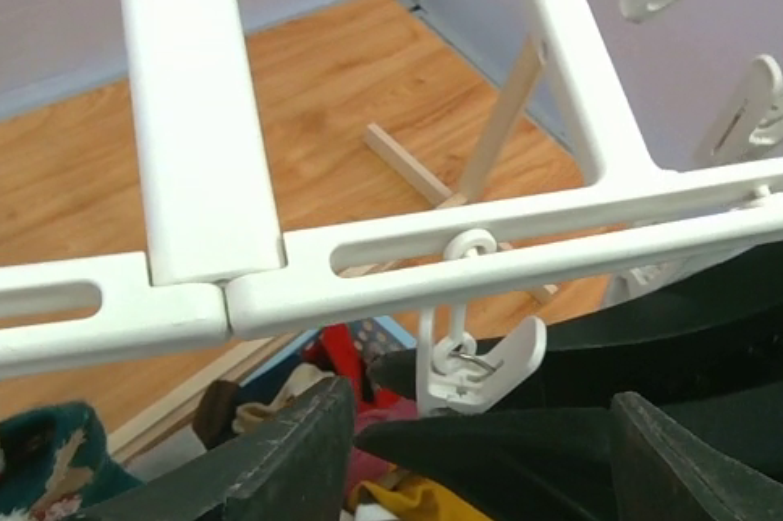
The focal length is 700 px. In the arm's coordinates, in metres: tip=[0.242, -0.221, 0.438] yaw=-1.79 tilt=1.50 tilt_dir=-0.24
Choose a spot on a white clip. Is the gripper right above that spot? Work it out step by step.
White clip: at (468, 381)
Where the gripper would land: (435, 465)
Gap right in the picture ~ 0.005 m
Gap up in the picture ~ 0.020 m
Picture right, in the arm's axes = (cos(yaw), sin(yaw)) = (cos(-1.79), sin(-1.79)) = (-0.217, -0.976)
Picture up, in the arm's axes = (-sin(yaw), cos(yaw)) = (0.976, -0.217)
Move = gap right * picture right + gap up * picture up = 0.005 * (-0.217, -0.976) + 0.020 * (0.976, -0.217) = (0.018, -0.009) m
New position = tip + move = (0.242, -0.221) + (0.018, -0.009) = (0.260, -0.230) m
Distance to move = sqrt(0.018**2 + (-0.009)**2) = 0.02012 m
Lined up (within 0.02 m)? 0.02012 >= 0.02, so no
